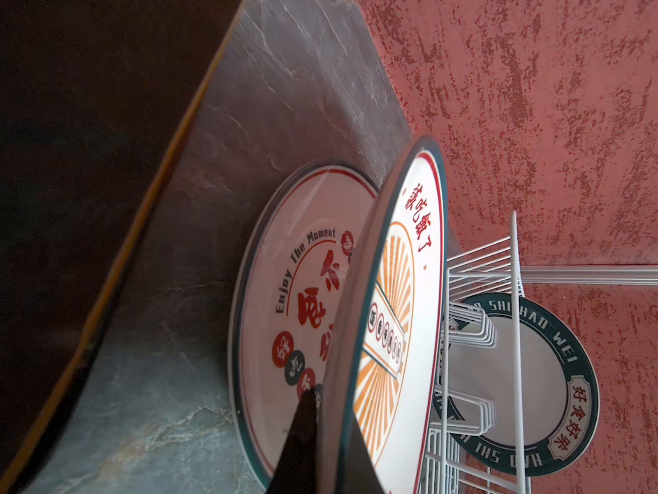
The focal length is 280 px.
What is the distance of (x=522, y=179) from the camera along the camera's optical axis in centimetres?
45.6

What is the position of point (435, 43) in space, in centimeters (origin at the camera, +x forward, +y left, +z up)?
(31.1, -11.8, 21.2)

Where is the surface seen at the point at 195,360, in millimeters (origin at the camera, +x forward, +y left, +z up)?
(122, 59, -47)

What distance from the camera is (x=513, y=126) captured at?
37.6cm

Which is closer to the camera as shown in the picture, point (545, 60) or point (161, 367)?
point (161, 367)

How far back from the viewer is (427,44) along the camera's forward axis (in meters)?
0.31

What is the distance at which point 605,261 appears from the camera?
631mm

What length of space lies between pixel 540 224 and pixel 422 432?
0.52 m

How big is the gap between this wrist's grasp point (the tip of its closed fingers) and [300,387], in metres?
0.09

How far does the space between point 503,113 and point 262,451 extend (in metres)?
0.43

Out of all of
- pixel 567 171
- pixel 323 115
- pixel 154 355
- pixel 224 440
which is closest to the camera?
pixel 154 355

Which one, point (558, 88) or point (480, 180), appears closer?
point (558, 88)

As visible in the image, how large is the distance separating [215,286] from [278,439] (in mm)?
84

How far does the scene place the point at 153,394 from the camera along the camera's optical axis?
0.11 m

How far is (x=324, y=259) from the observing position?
0.20m

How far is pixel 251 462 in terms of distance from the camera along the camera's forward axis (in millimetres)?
115

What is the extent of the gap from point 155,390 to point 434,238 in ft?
0.58

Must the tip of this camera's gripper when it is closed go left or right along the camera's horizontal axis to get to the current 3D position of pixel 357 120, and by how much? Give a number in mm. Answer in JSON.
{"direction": "right", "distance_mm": 29}

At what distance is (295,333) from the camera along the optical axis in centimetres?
16.9

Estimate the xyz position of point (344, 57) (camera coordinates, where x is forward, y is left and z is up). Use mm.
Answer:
(243, -13, 155)

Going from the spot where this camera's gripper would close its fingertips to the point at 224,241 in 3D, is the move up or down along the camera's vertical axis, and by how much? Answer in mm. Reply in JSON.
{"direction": "up", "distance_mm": 53}

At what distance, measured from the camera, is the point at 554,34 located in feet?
0.92

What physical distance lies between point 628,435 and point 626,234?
0.36 meters

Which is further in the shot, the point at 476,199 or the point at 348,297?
the point at 476,199

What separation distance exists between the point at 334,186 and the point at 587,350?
0.76 m

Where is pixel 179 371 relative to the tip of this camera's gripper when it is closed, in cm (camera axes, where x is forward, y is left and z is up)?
(2.2, 6.1, 0.2)

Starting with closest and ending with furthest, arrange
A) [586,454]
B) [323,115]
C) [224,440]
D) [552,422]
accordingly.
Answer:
[224,440] → [323,115] → [552,422] → [586,454]
